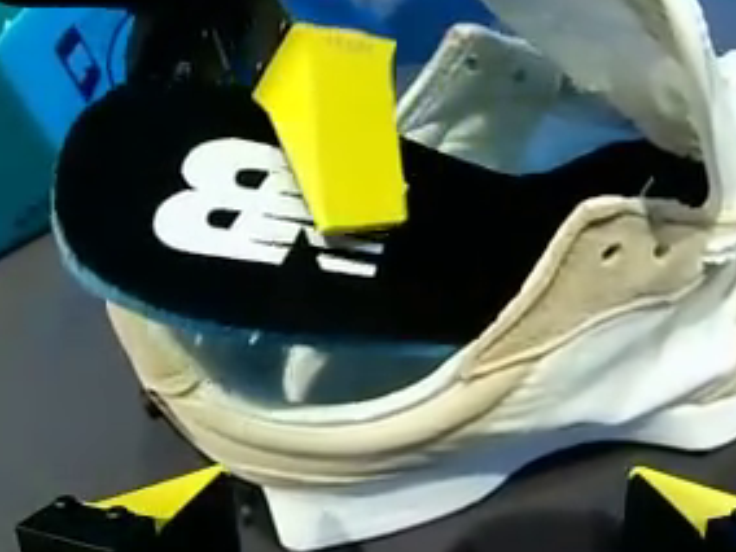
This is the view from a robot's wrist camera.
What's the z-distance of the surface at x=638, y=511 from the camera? 4.0 inches from the camera.
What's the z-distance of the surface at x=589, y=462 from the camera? 6.8 inches from the camera.
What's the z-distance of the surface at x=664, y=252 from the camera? 4.0 inches from the camera.
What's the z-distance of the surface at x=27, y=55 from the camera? 11.8 inches from the camera.
